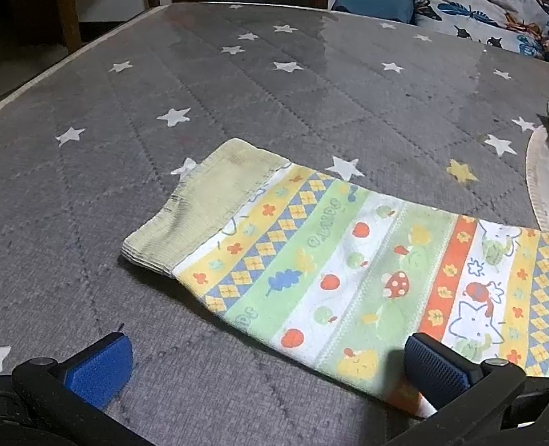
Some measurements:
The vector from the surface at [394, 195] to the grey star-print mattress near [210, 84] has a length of 17.0cm.
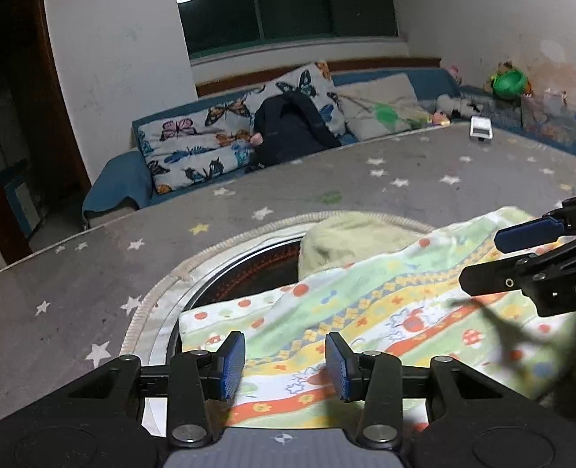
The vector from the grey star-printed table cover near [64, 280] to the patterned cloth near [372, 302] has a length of 34.5cm.
